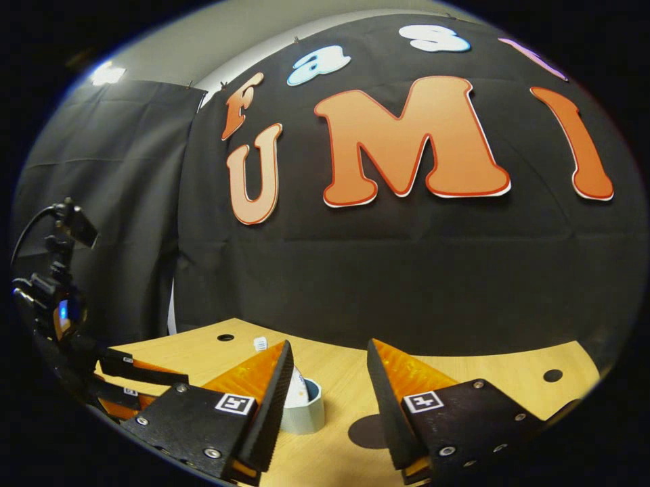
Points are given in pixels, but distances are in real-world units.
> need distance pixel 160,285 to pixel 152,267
4.4 inches
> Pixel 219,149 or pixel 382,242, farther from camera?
pixel 219,149
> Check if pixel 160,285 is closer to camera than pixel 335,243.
no
